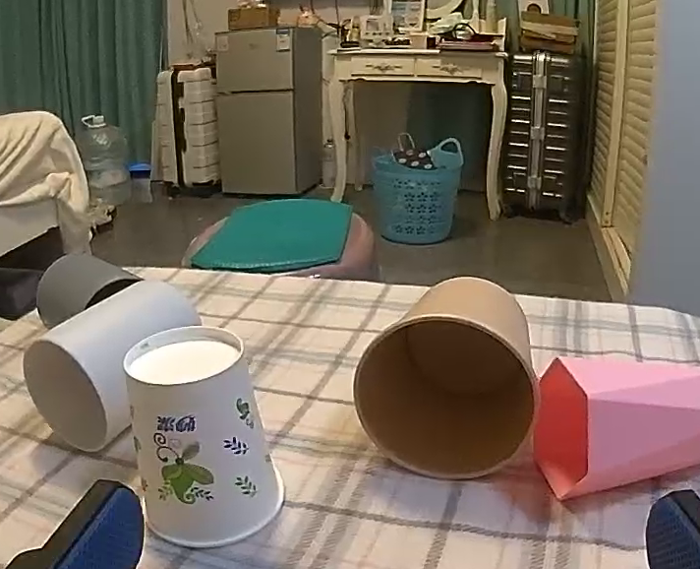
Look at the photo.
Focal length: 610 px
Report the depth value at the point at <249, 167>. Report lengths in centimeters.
286.6

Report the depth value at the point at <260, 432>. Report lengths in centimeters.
26.1

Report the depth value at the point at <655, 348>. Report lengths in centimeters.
39.7

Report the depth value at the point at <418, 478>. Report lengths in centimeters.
28.9

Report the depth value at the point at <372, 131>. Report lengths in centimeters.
282.8

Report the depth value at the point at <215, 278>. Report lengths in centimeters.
55.4

